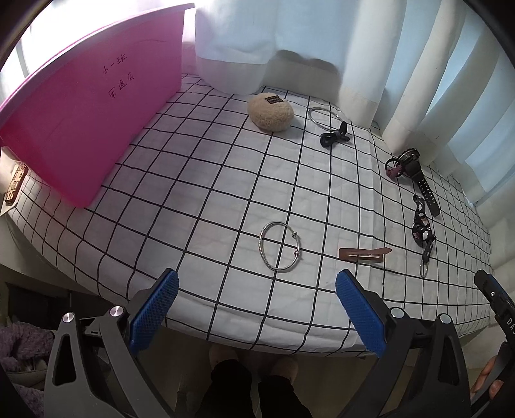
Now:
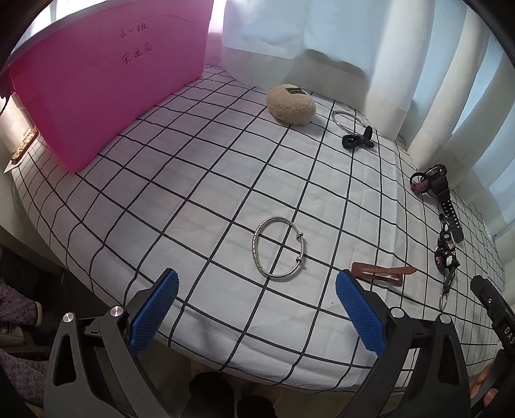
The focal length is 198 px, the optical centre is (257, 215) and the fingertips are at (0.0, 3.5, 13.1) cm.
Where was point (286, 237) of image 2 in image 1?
[284, 236]
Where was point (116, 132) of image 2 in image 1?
[114, 161]
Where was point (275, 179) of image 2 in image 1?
[267, 188]
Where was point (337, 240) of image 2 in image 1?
[325, 233]
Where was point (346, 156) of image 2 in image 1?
[325, 154]
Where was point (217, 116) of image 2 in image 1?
[206, 133]
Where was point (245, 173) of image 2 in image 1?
[242, 187]
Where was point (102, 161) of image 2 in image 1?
[108, 192]
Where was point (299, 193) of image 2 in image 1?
[289, 197]
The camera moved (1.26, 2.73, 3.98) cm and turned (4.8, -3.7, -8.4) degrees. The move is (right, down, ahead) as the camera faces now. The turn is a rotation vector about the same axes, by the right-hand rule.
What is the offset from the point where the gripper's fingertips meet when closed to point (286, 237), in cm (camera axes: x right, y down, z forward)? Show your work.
Match in image 1: (284, 236)
Lens distortion: small
Without the rotation = (284, 236) rotated by (-4.8, 3.7, 8.4) degrees = (293, 258)
Disparity in y = 258 - 237 = 21 px
Pixels from centre = 258 - 215 = 43 px
Depth = (focal length * move down - pixels from centre * move ahead) / disparity = (198 * 2.73 - 43 * 3.98) / 21 = (540.54 - 171.14) / 21 = 369.4 / 21 = 17.6 cm
Right of the camera = (x - centre x) * depth / focal length = (286 - 257) * 17.6 / 198 = 2.6 cm
Down from the camera = (y - centre y) * depth / focal length = (237 - 215) * 17.6 / 198 = 2.0 cm
Offset = (right, down, depth) - fingertips = (2.6, 2.0, 17.6) - (0.0, 3.5, 13.1) = (2.6, -1.5, 4.5) cm
If I closed now, would that point be between the fingertips? no
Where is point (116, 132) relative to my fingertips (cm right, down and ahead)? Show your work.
Match in image 1: (114, 161)
Lens distortion: too large to triangulate
Estimated depth ~ 19.9 cm
Right of the camera ~ -19.0 cm
Down from the camera ~ -11.2 cm
Offset = (right, down, depth) - fingertips = (-19.0, -11.2, 19.9) - (0.0, 3.5, 13.1) = (-19.0, -14.7, 6.8) cm
If I closed now, would that point be between the fingertips? no
